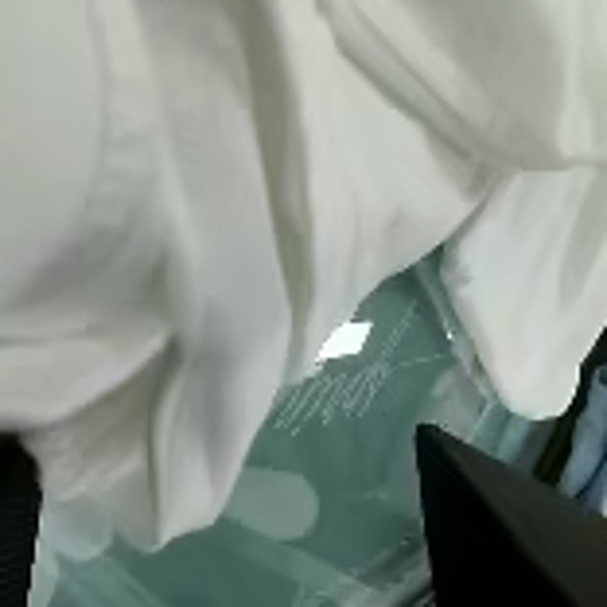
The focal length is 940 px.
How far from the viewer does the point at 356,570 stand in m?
0.408

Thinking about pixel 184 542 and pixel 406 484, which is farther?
pixel 406 484

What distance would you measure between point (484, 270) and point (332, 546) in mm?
122

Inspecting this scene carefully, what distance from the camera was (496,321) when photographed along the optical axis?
395 mm

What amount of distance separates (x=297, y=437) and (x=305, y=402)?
13 mm

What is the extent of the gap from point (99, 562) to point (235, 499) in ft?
0.192

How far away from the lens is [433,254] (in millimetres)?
320

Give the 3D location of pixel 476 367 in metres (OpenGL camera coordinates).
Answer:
(0.080, -0.030, -0.438)

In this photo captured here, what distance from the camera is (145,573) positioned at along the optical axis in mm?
243

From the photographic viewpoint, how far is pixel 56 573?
0.205 meters

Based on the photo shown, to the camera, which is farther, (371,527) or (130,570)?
(371,527)

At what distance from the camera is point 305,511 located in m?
0.323

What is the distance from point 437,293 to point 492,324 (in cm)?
5.9

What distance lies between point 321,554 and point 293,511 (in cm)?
5.3

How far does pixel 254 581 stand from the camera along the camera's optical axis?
31.2cm

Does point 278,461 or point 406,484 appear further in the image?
point 406,484

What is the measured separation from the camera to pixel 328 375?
0.288m

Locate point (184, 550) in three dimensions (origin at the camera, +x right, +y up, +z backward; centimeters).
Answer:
(-3.3, -6.8, -25.6)

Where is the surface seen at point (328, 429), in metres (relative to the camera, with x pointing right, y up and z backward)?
(0.008, -0.042, -0.308)

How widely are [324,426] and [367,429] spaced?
42mm

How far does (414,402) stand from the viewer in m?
0.376
